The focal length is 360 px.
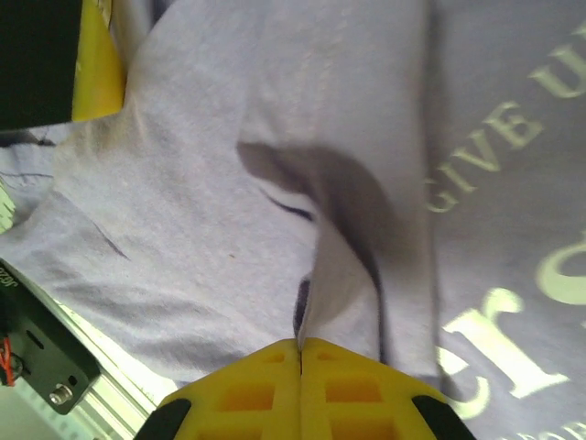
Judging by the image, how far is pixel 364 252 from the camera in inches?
4.73

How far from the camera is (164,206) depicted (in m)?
0.14

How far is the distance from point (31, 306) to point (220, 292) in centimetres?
14.7

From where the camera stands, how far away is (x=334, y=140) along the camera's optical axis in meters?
0.11

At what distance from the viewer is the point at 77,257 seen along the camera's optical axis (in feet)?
0.57

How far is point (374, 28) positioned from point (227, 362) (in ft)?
0.48

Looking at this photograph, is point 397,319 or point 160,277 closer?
point 397,319

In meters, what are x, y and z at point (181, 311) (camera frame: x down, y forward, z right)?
(0.043, 0.168, -0.054)

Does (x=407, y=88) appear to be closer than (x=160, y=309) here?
Yes

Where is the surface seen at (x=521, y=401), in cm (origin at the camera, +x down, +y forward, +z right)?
(6.1, 11.9, 7.6)

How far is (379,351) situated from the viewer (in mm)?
128

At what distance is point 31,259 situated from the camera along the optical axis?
0.18 m

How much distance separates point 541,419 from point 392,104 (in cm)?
11.6

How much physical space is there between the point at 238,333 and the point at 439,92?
0.12 m

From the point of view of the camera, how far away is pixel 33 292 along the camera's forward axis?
8.65 inches

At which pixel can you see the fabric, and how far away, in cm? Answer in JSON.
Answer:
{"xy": [211, 183], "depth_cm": 13.3}

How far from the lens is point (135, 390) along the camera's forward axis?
215 mm

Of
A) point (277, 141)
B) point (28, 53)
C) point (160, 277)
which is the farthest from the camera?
point (160, 277)
